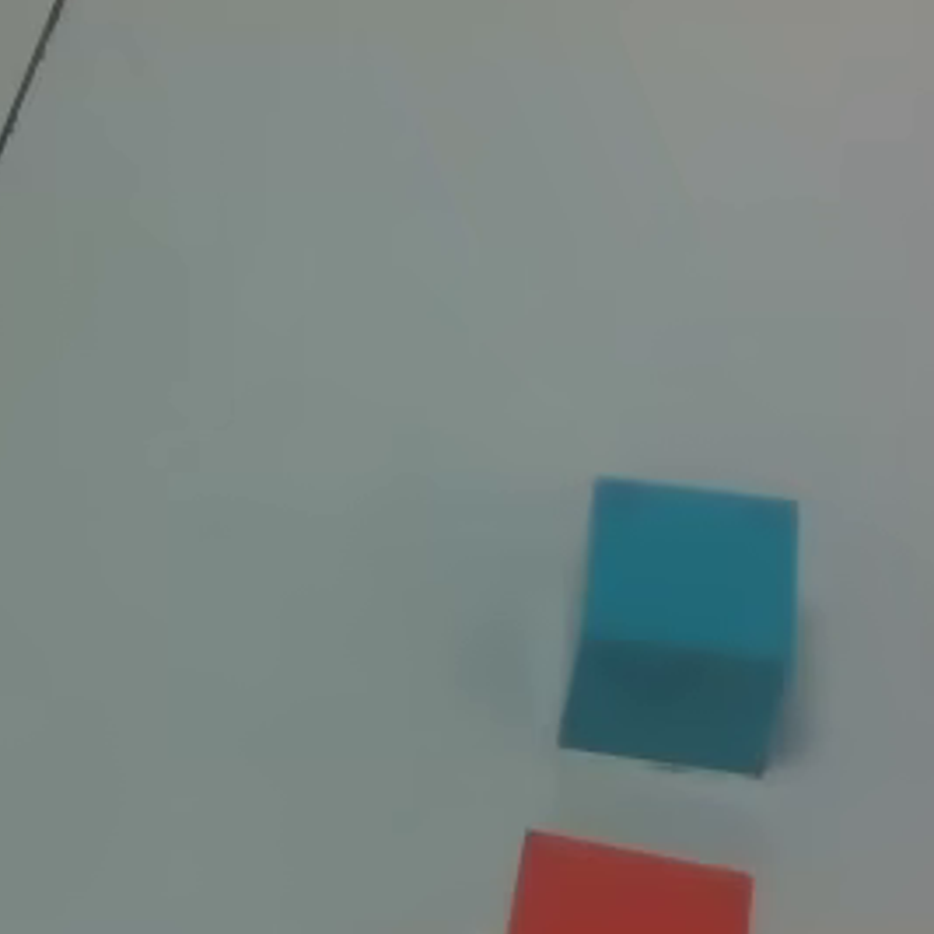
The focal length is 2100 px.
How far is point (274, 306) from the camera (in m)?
0.511
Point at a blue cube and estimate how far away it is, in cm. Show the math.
Location: (683, 659)
Edges: (667, 760), (706, 490)
Apparent size = √((706 − 667)² + (760 − 490)²) = 273 px
Real size ≈ 5.4 cm
Distance = focal length × real size / apparent size = 2100 × 5.4 / 273 = 41.5 cm
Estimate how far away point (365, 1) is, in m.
0.587
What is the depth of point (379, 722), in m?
0.433
